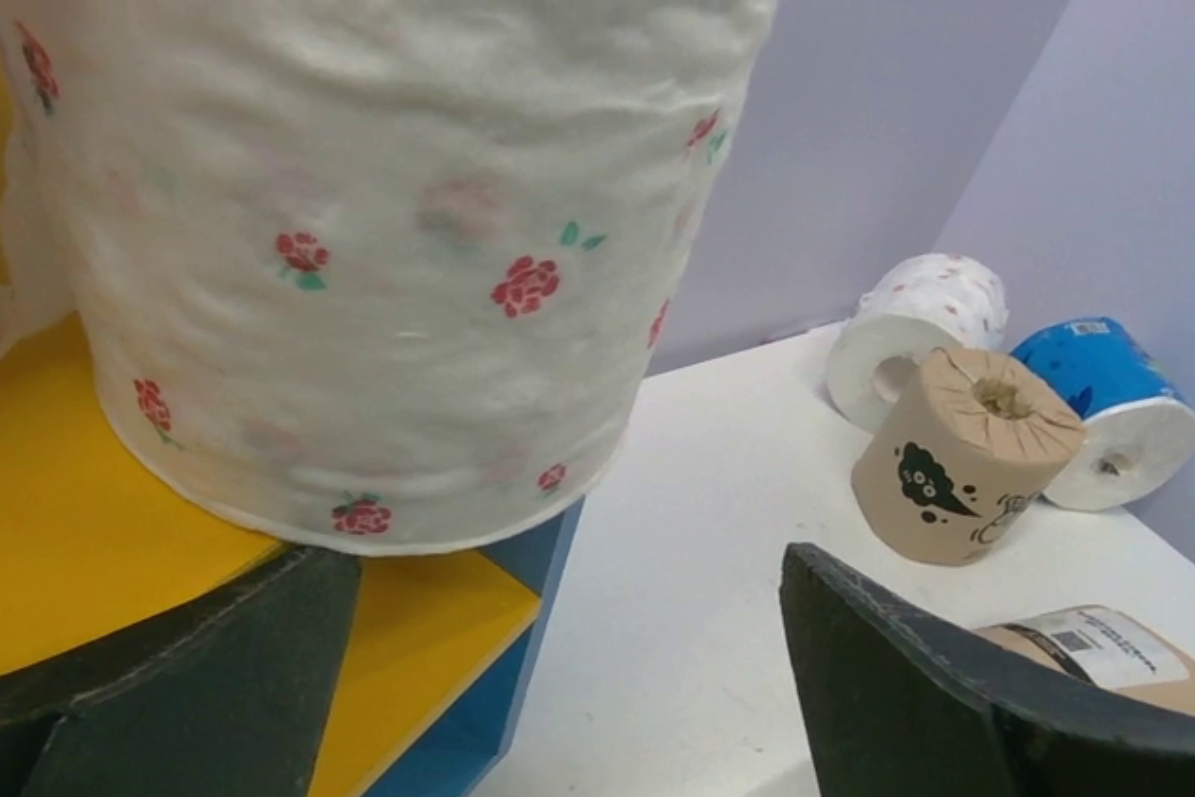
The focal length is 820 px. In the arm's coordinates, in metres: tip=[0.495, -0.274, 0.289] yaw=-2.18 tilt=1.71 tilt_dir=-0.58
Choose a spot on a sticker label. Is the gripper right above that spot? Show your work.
Sticker label: pixel (1097, 643)
Going straight down, the gripper lands at: (562, 556)
Gap right in the picture ~ 0.298 m
Gap up in the picture ~ 0.141 m (as if seen from straight overhead; perspective puts the point's pixel below the landing spot)
Picture right, in the arm's axes = (cos(yaw), sin(yaw)) = (cos(-2.18), sin(-2.18)) = (-0.572, -0.820)
Picture up, in the arm's axes = (-sin(yaw), cos(yaw)) = (0.820, -0.572)
Move = gap right * picture right + gap up * picture up = 0.298 * (-0.572, -0.820) + 0.141 * (0.820, -0.572) = (-0.055, -0.325) m
New position = tip + move = (0.495, -0.274) + (-0.055, -0.325) = (0.440, -0.599) m
Distance to move = sqrt((-0.055)**2 + (-0.325)**2) = 0.330 m
Lined up (within 0.02 m)? 0.330 >= 0.02, so no
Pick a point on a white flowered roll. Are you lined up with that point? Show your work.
White flowered roll: pixel (374, 189)
Going straight down, the gripper lands at: (562, 556)
Gap right in the picture ~ -0.034 m
Gap up in the picture ~ -0.011 m (as if seen from straight overhead; perspective puts the point's pixel above the landing spot)
Picture right, in the arm's axes = (cos(yaw), sin(yaw)) = (cos(-2.18), sin(-2.18)) = (-0.572, -0.820)
Picture up, in the arm's axes = (-sin(yaw), cos(yaw)) = (0.820, -0.572)
Move = gap right * picture right + gap up * picture up = -0.034 * (-0.572, -0.820) + (-0.011) * (0.820, -0.572) = (0.010, 0.034) m
New position = tip + move = (0.495, -0.274) + (0.010, 0.034) = (0.505, -0.240) m
Distance to move = sqrt(0.010**2 + 0.034**2) = 0.035 m
Lined up (within 0.02 m)? 0.035 >= 0.02, so no
